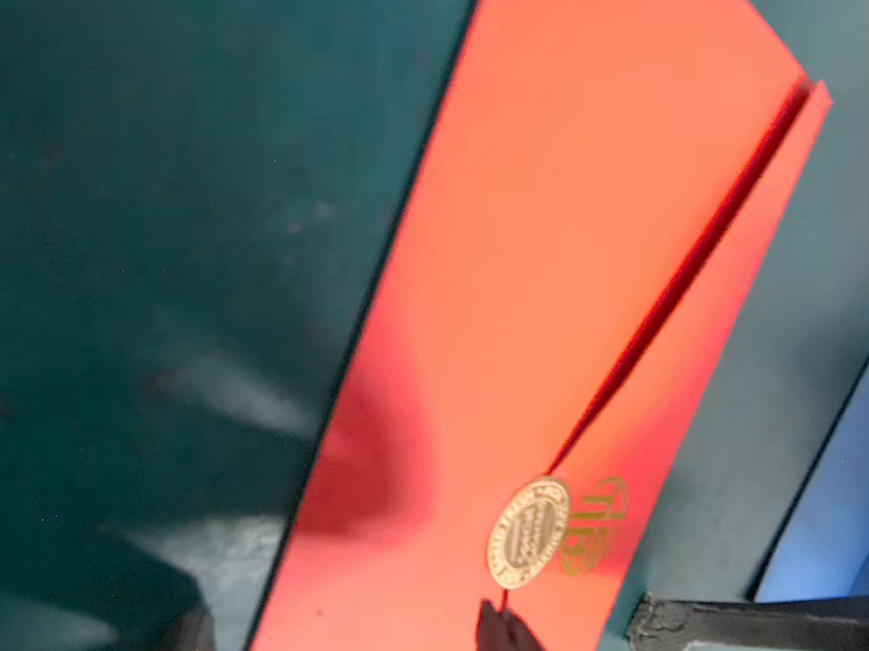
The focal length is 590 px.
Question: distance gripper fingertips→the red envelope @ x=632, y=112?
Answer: Around 10.2 cm to the red envelope @ x=632, y=112.

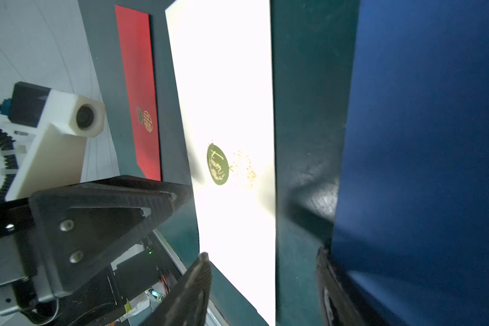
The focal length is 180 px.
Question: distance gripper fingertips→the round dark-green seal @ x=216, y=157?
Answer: Around 7.9 cm to the round dark-green seal @ x=216, y=157.

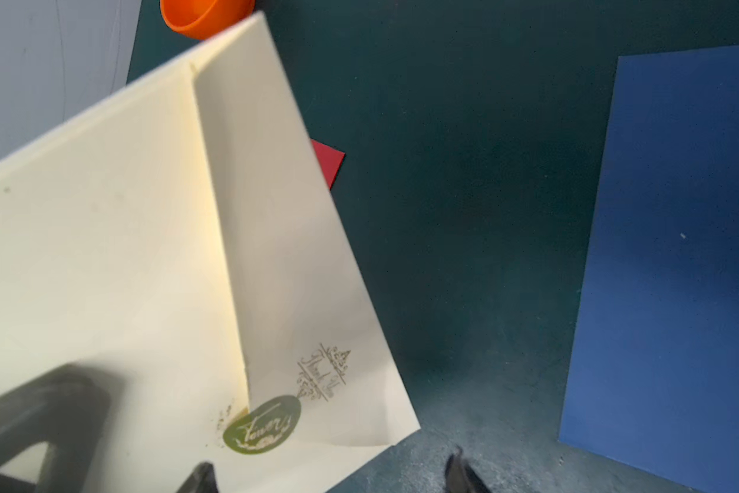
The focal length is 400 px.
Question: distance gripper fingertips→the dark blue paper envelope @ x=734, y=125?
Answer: Around 27.1 cm to the dark blue paper envelope @ x=734, y=125.

